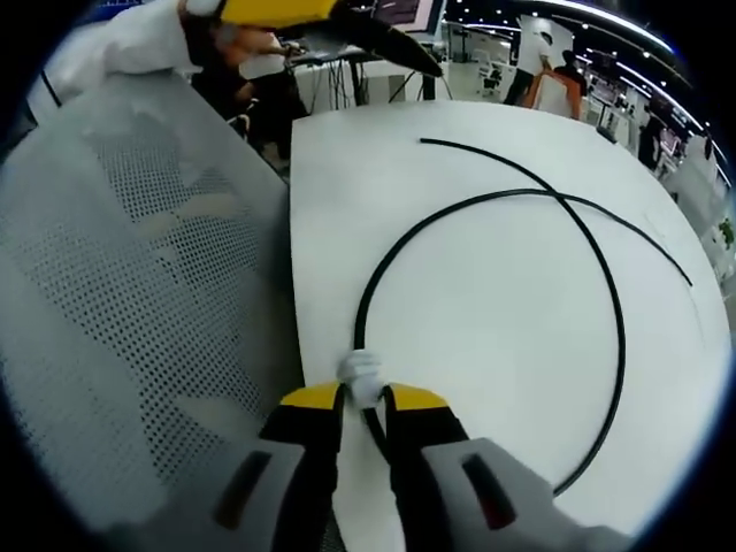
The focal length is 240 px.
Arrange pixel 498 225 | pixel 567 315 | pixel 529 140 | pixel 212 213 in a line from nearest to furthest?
pixel 567 315
pixel 212 213
pixel 498 225
pixel 529 140

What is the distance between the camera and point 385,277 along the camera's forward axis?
0.167 m

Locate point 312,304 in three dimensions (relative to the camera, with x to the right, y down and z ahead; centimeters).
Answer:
(-3.7, 1.8, 16.0)

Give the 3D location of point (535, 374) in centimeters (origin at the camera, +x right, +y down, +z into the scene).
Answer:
(10.4, 6.0, 11.5)

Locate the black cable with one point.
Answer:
(604, 265)

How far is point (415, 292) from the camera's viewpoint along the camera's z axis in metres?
0.158

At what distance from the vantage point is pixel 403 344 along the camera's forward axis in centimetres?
13.8

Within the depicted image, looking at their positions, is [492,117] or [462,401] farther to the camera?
[492,117]

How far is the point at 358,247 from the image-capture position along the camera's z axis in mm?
186

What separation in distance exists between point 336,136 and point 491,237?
280mm

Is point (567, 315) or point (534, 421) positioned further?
point (567, 315)

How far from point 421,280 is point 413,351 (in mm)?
51

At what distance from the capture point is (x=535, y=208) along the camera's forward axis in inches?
7.82

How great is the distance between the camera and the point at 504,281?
6.13 inches

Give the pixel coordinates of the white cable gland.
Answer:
(359, 370)

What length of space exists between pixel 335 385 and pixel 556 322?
0.498 ft

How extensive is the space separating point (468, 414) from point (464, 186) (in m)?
0.207

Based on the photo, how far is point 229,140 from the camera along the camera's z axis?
0.191 metres

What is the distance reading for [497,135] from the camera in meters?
0.308
